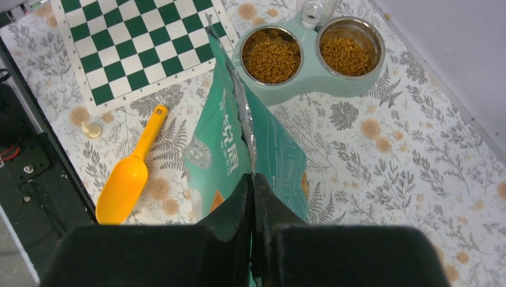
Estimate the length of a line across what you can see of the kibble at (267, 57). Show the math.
Real size ≈ 9.7 cm
Edge pixels: (251, 50), (295, 70)
Size in pixels = √((295 - 251)² + (70 - 50)²) = 48 px
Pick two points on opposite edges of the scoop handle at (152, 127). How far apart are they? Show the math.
Real size ≈ 10.8 cm
Edge pixels: (137, 157), (164, 106)
Size in pixels = √((164 - 137)² + (157 - 106)²) = 58 px
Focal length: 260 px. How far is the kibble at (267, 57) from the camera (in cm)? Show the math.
Distance = focal length × real size / size in pixels = 260 × 9.7 / 48 = 52.5 cm
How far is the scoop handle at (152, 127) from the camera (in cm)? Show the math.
Distance = focal length × real size / size in pixels = 260 × 10.8 / 58 = 48.4 cm
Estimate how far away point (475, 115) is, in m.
0.53
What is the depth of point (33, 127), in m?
0.49
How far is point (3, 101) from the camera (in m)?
0.49
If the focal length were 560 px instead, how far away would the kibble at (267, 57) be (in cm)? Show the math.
Distance = focal length × real size / size in pixels = 560 × 9.7 / 48 = 113.2 cm
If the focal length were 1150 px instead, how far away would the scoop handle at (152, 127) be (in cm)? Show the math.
Distance = focal length × real size / size in pixels = 1150 × 10.8 / 58 = 214.1 cm
